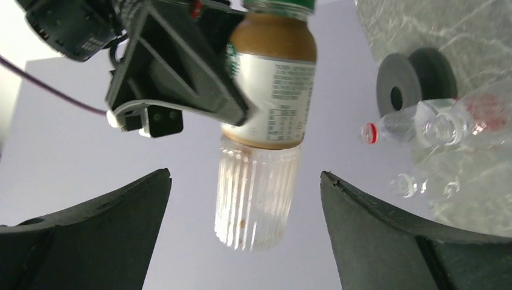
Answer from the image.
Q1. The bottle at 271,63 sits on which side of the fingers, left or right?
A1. Right

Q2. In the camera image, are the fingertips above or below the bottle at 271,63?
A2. Below

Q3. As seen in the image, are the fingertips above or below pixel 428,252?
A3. Above

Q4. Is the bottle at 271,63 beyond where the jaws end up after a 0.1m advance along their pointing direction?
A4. No

